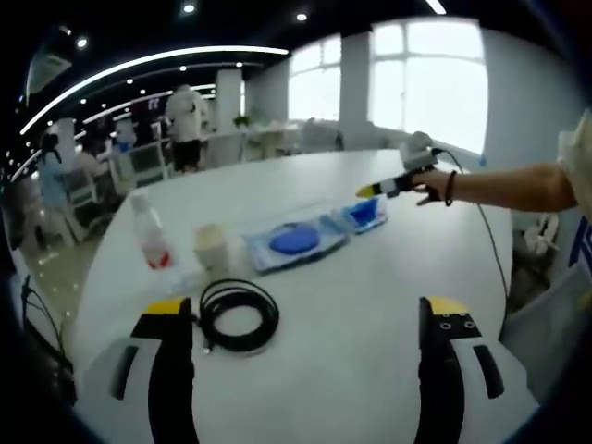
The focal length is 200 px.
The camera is twenty-four centimetres above the tabletop.
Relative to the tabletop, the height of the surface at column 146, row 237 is twelve centimetres.
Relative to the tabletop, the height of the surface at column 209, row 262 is five centimetres.
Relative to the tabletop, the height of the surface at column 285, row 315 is zero centimetres.
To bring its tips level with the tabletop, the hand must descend fourteen centimetres.
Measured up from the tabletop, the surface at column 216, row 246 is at seven centimetres.
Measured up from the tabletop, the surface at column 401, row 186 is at thirteen centimetres.
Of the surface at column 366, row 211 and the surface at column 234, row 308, the surface at column 366, row 211 is higher.
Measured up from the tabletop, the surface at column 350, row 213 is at three centimetres.
